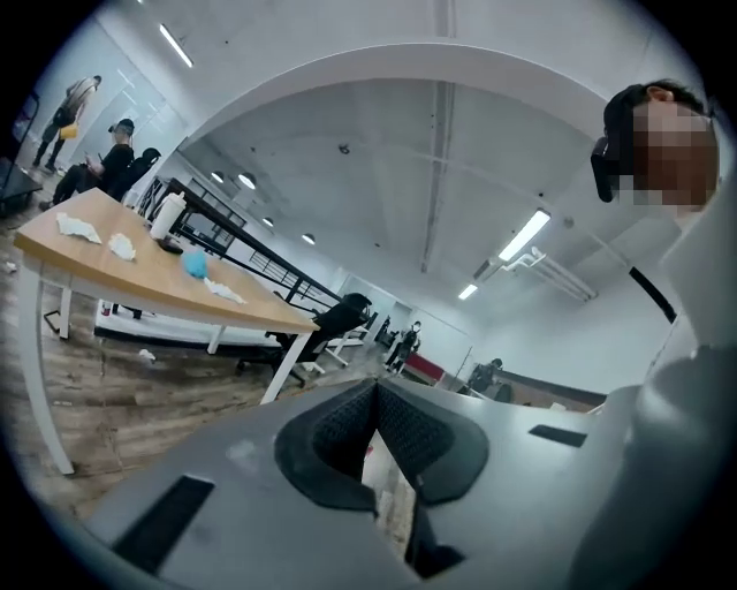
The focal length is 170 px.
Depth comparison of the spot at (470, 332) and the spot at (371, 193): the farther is the spot at (470, 332).
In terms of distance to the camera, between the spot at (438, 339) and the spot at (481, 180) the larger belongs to the spot at (438, 339).
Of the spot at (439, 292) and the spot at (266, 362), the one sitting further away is the spot at (439, 292).
